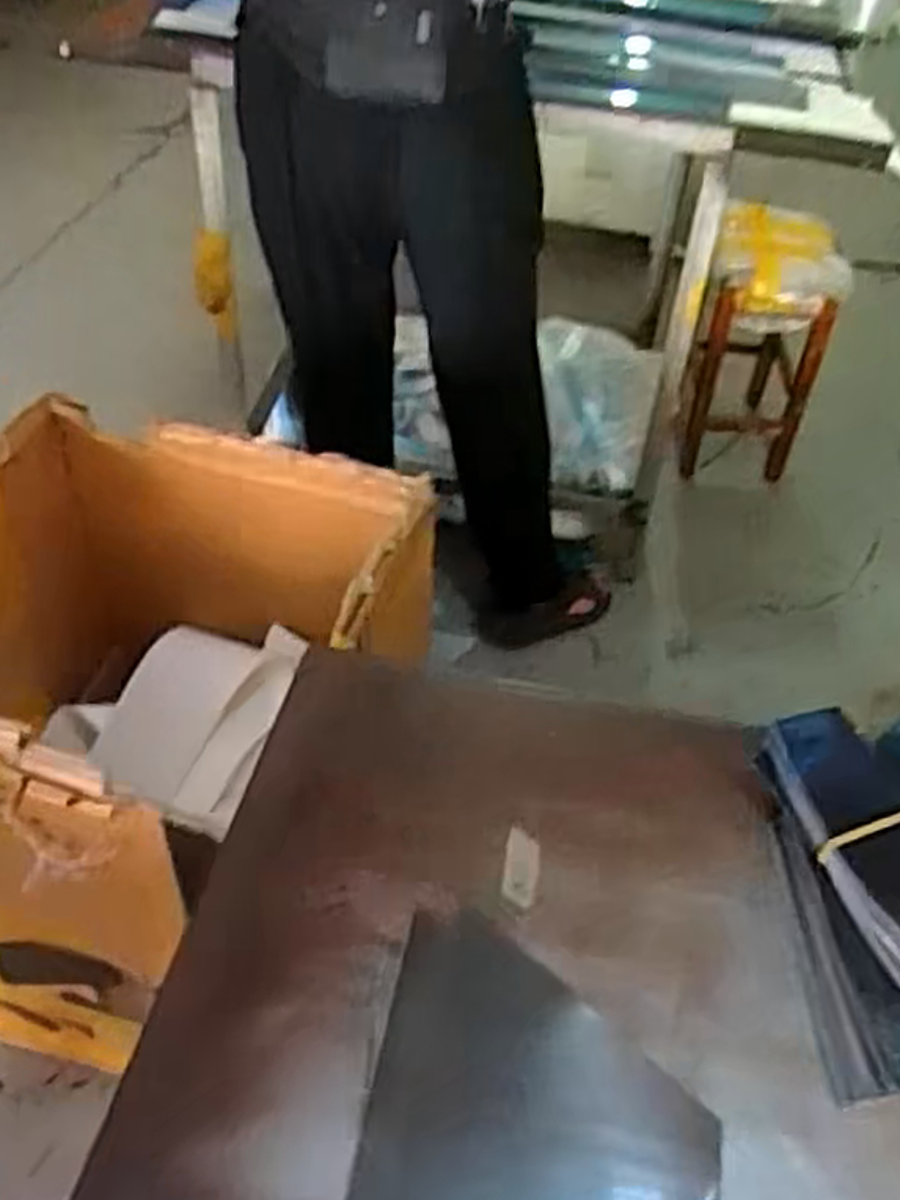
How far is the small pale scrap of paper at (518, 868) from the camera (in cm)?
61.6
